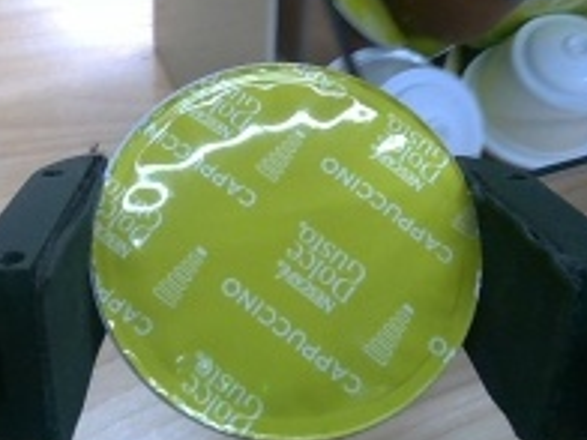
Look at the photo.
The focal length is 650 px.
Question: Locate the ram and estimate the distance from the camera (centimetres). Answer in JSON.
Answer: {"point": null, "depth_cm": null}

Question: How far are the spot at (232,336) and the spot at (390,297) from each other? Measure in centimetres. Round it. Answer in JSON.
Answer: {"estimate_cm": 2}

Question: Next, the distance between the spot at (420,139) and the spot at (324,37). Measure in centimetres. Round it. Answer in JSON.
Answer: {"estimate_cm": 7}

